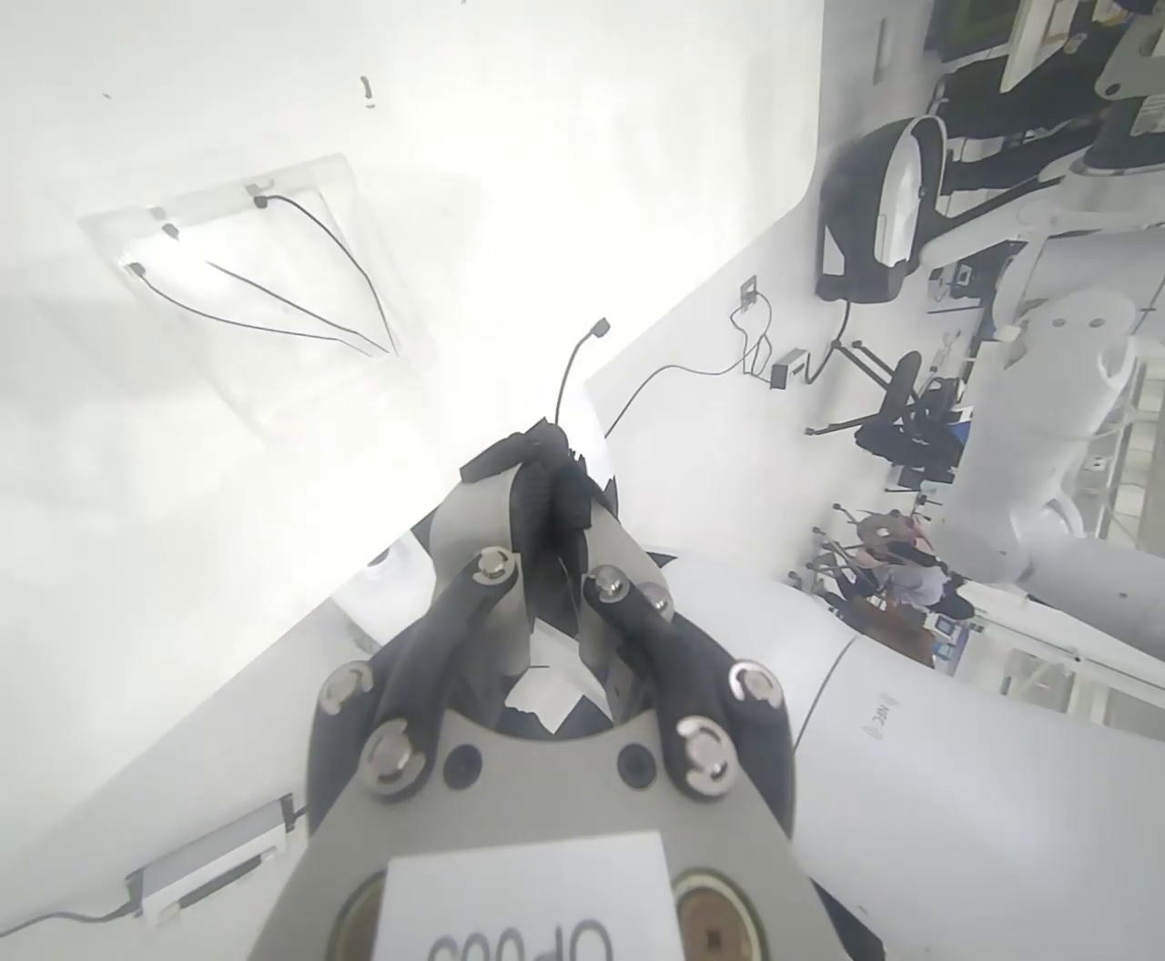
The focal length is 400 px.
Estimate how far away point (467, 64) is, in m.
0.225
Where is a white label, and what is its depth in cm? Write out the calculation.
Position in the image: (588, 899)
Edge pixels: (383, 896), (672, 896)
Apparent span = 672 - 383 = 289 px
Actual span ~ 3.4 cm
Distance from the camera = focal length * actual span / apparent span = 400 * 3.4 / 289 = 4.7 cm
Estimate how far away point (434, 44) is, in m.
0.212
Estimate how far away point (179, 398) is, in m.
0.188
